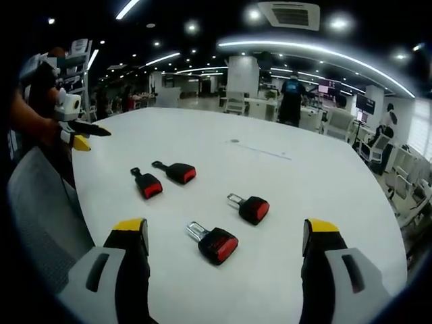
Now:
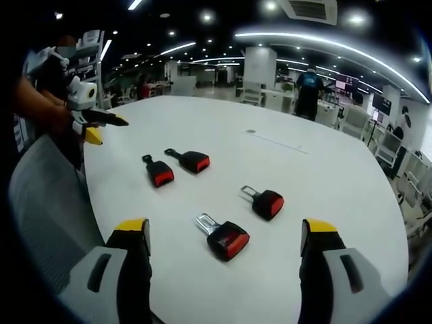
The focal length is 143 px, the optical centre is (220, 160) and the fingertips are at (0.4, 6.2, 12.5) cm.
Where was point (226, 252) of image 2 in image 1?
[217, 256]
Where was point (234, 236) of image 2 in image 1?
[223, 241]
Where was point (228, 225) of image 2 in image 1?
[217, 231]
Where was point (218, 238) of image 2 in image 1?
[208, 244]
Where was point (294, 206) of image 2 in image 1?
[280, 210]
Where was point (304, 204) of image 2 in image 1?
[291, 207]
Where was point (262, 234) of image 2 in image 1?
[250, 238]
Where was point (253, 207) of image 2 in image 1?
[240, 213]
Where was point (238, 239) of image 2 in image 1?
[228, 243]
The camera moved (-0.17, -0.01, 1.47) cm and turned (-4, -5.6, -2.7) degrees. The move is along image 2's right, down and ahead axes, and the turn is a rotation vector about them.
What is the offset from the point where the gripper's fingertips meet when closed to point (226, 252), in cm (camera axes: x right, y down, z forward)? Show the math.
In image 1: (217, 256)
Lens distortion: too large to triangulate
Depth by eye ~ 16.5 cm
Right of the camera ~ 0.9 cm
Down from the camera ~ 12.6 cm
Offset = (right, down, depth) - fingertips = (0.9, 12.6, 16.5) - (0.4, 6.2, 12.5) = (0.5, 6.4, 4.0) cm
If I closed now, would that point be between the fingertips? no
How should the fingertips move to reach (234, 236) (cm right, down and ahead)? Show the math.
In image 1: (223, 241)
Lens distortion: too large to triangulate
Depth by eye ~ 18.1 cm
Right of the camera ~ 2.0 cm
Down from the camera ~ 10.8 cm
Offset = (right, down, depth) - fingertips = (2.0, 10.8, 18.1) - (0.4, 6.2, 12.5) = (1.6, 4.6, 5.6) cm
If I closed now, would that point be between the fingertips? no
